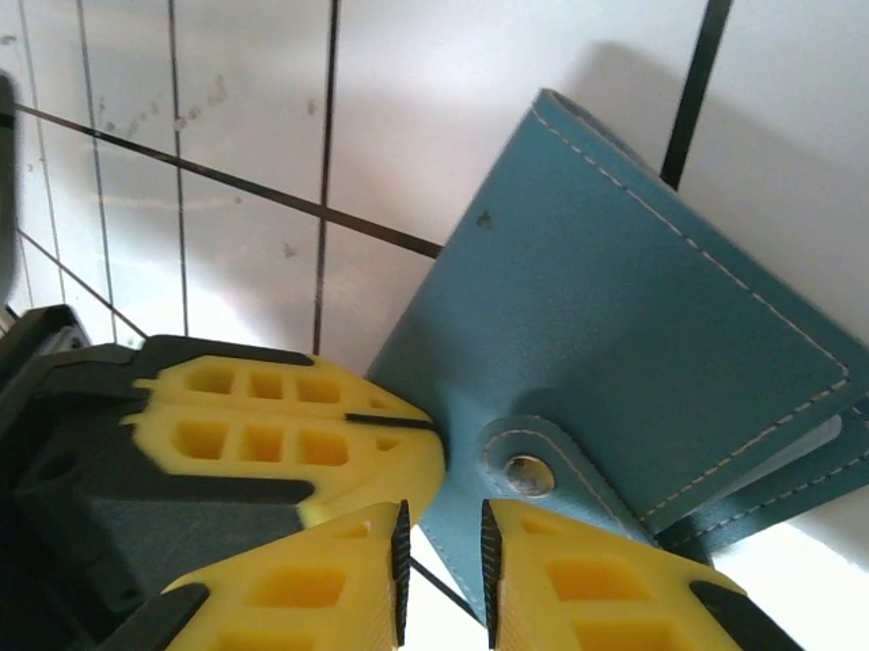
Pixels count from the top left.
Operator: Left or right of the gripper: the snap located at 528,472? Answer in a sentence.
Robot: To reach the snap located at 528,472, the hand has to go right.
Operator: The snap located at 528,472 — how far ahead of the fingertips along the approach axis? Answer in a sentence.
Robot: The snap located at 528,472 lies ahead of the gripper tips, along the gripper axis, by 0.01 m.
